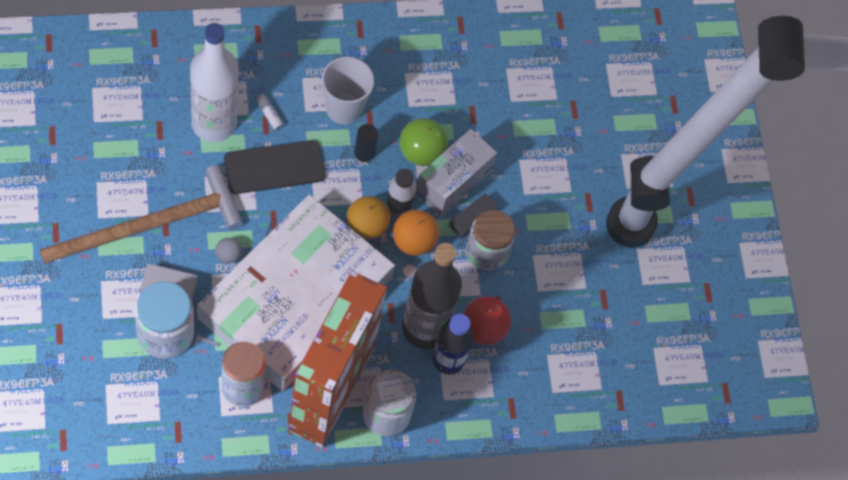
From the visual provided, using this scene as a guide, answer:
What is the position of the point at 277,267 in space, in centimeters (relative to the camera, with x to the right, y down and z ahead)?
(-23.4, 4.4, 309.5)

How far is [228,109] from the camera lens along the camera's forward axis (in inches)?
124.12

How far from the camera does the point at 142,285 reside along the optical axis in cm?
308.0

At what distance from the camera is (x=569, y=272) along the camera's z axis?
3207mm

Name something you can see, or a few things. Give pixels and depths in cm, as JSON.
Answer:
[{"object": "block", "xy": [471, 215], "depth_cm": 320.8}, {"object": "cylinder", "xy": [366, 143], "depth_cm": 318.9}]

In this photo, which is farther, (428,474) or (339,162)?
(428,474)

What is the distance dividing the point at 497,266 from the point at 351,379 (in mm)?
345

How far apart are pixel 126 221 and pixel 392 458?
0.579 metres

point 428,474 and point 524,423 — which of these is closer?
point 524,423

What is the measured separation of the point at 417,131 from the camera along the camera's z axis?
3.204 meters

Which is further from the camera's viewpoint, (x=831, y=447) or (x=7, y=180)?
(x=831, y=447)

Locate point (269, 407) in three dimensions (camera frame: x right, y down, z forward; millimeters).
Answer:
(-244, 264, 3058)

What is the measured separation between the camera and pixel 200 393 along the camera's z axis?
305.6 centimetres

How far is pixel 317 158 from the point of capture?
10.620ft

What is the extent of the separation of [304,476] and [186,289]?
86.5cm

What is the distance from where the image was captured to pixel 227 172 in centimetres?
321.0

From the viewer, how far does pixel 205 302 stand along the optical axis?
305.8cm

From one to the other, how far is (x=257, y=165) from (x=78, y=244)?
326 millimetres
